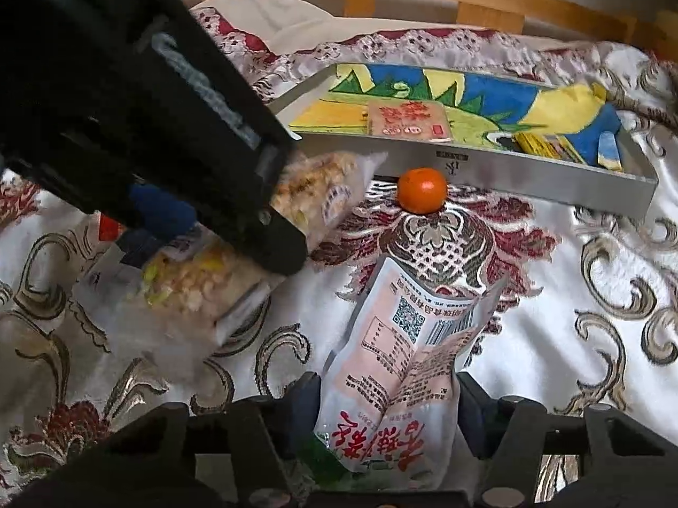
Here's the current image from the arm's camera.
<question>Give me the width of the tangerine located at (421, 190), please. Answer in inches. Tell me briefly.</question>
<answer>From the image, the width of the tangerine located at (421, 190) is estimated at 1.3 inches.</answer>
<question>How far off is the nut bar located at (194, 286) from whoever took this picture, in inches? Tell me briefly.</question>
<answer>The nut bar located at (194, 286) is at a depth of 5.0 inches.</answer>
